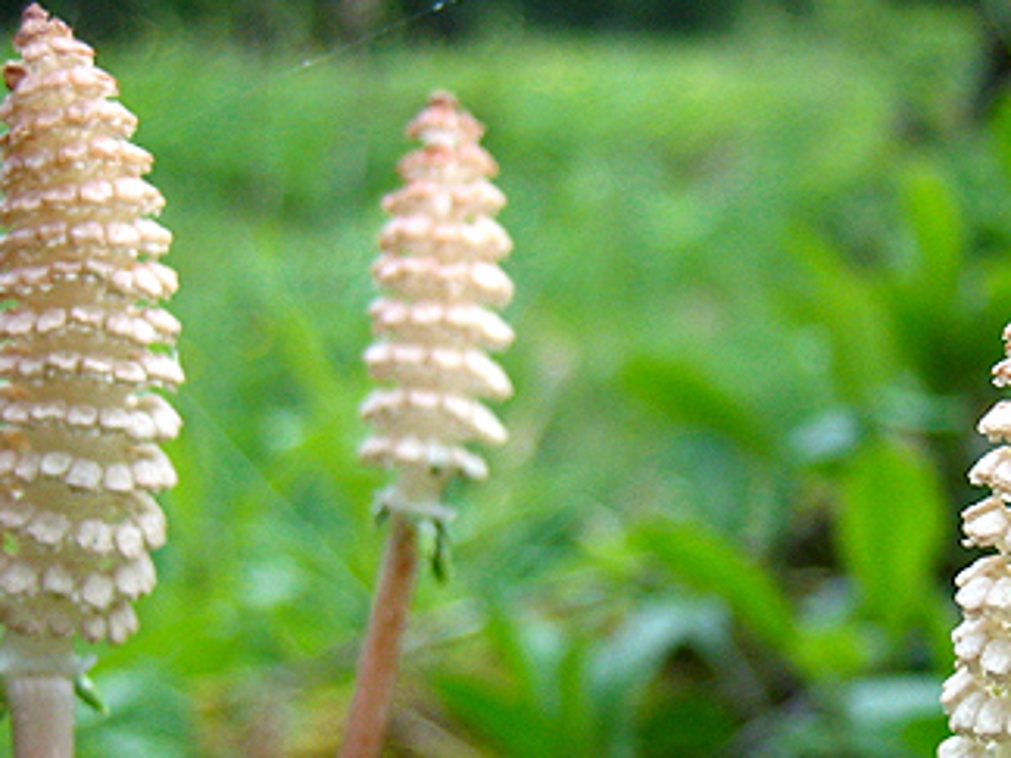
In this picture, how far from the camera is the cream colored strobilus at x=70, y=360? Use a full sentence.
The cream colored strobilus at x=70, y=360 is at a depth of 10.2 cm.
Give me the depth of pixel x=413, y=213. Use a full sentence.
Pixel x=413, y=213 has a depth from the camera of 11.5 cm.
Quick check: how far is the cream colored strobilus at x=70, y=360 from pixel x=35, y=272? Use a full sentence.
Pixel x=35, y=272 lies at a distance from the cream colored strobilus at x=70, y=360 of about 0.4 cm.
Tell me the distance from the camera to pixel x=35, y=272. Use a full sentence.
From the look of it, pixel x=35, y=272 is 10.1 cm from the camera.
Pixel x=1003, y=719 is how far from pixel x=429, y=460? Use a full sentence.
The segment joining pixel x=429, y=460 and pixel x=1003, y=719 has a length of 3.3 cm.
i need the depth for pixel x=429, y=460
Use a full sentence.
Pixel x=429, y=460 appears at a camera distance of 11.7 cm.
